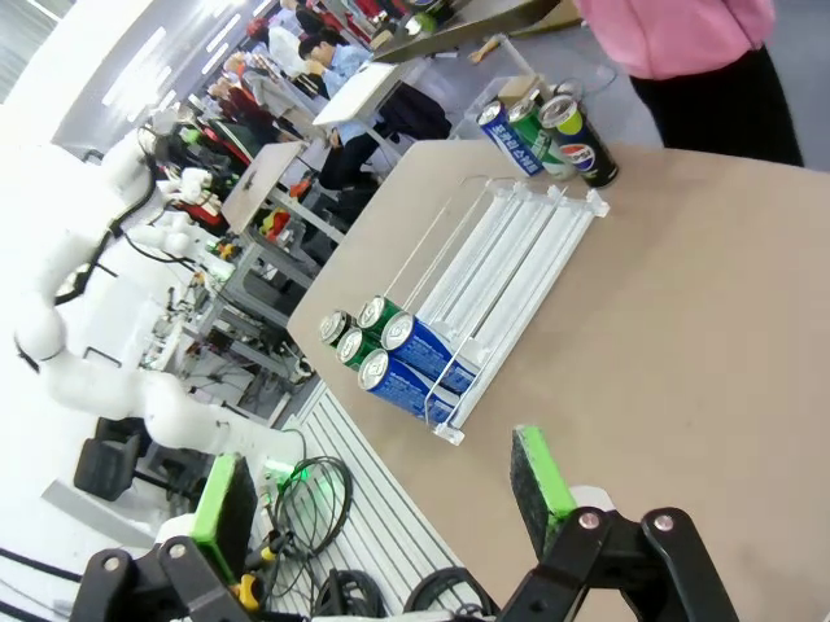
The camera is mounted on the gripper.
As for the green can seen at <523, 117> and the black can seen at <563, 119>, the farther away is the green can.
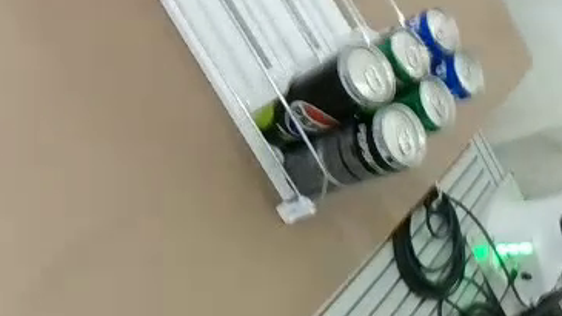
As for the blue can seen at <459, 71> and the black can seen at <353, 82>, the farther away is the blue can.
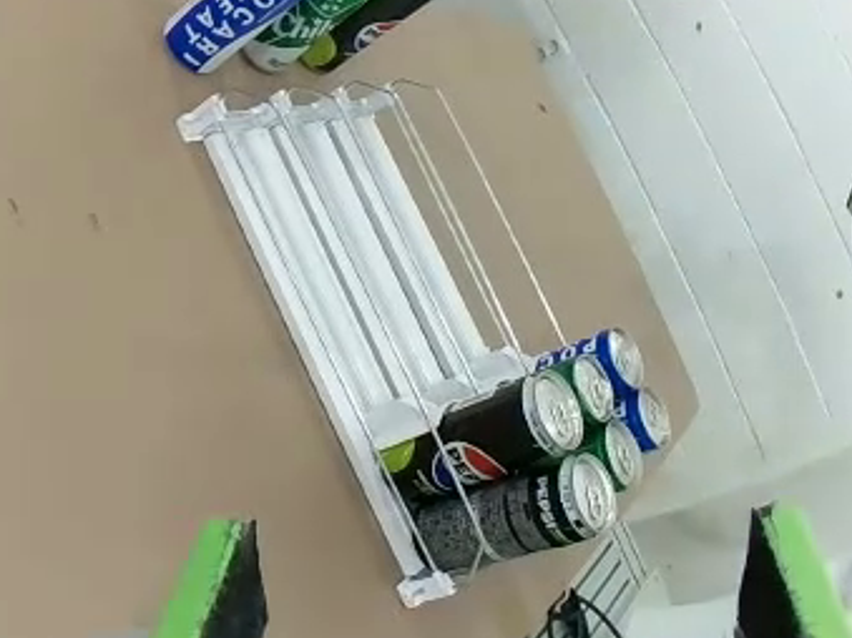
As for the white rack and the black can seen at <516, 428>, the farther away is the white rack.
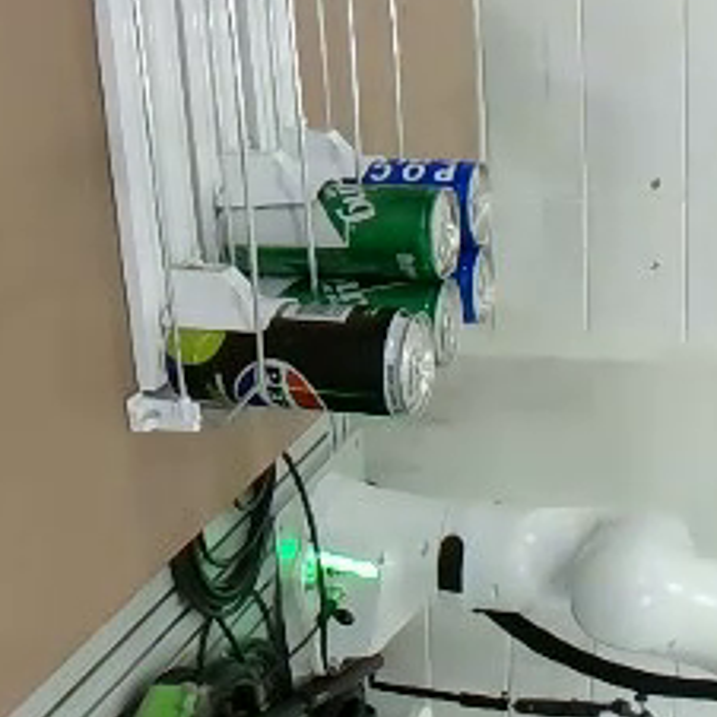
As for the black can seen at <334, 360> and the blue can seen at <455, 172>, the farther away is the blue can.
